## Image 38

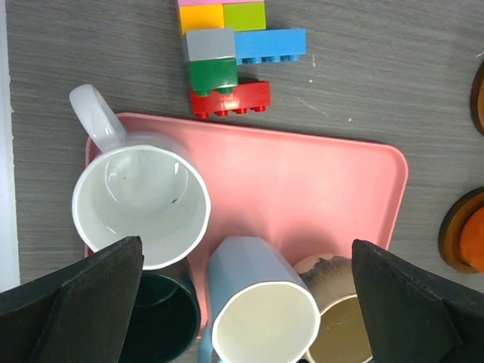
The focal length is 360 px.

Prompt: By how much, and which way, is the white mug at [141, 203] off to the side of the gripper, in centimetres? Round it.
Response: 10 to the left

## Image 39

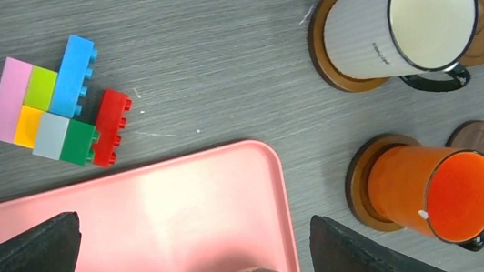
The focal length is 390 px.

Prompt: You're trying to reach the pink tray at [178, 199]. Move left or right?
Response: left

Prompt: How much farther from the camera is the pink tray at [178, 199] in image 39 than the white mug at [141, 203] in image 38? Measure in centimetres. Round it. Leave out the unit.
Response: 6

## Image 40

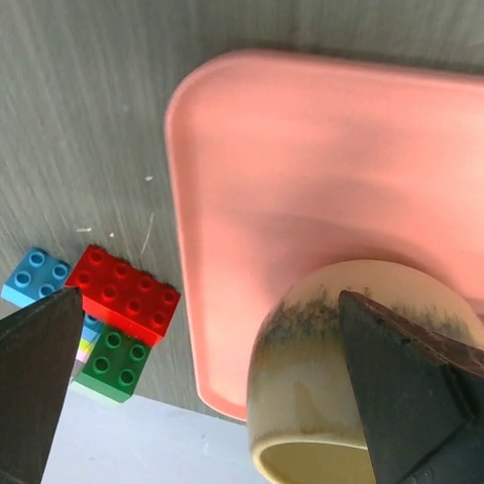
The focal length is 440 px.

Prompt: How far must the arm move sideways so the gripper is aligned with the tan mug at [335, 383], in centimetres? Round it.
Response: 4 to the right

